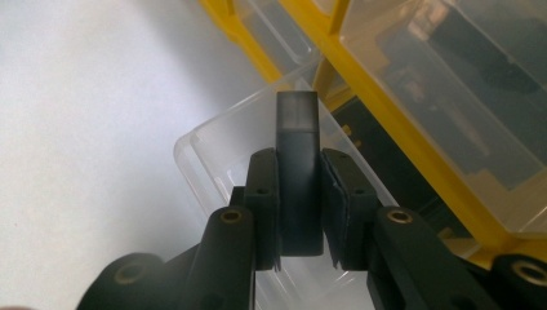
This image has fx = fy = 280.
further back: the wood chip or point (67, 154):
not in frame
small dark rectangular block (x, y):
(297, 149)
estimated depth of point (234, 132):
0.144m
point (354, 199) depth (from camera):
0.070m
